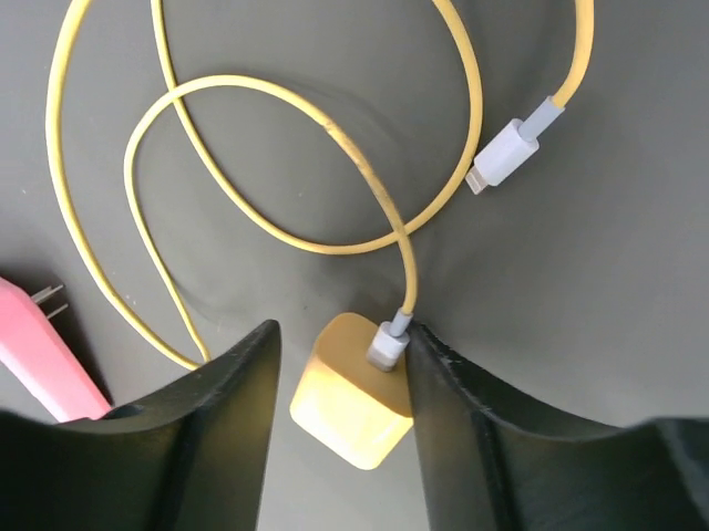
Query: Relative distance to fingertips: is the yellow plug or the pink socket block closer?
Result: yellow plug
